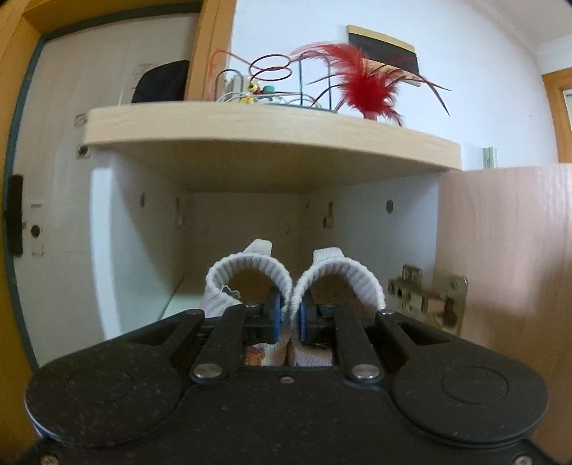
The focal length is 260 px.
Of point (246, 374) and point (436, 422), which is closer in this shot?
point (436, 422)

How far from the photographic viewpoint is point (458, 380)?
46mm

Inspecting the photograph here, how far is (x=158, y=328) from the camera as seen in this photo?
7.5 centimetres

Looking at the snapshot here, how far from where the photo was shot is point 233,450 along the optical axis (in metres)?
0.033

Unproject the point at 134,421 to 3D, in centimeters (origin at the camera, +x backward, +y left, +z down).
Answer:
(-3.4, 2.9, 3.7)

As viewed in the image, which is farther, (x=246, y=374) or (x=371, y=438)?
(x=246, y=374)

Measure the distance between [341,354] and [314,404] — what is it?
0.019 metres

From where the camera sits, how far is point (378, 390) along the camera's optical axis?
4.9 centimetres

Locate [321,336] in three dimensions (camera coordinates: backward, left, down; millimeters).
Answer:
(-91, -12, 38)

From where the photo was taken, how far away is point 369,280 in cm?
11.6

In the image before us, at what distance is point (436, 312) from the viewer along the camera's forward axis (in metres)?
0.204

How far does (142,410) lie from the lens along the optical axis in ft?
0.125

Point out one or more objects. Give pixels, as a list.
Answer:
- red feather [365, 89]

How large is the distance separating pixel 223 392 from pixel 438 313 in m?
0.218

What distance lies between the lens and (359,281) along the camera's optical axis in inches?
4.67

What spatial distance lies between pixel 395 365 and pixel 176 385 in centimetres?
5.8
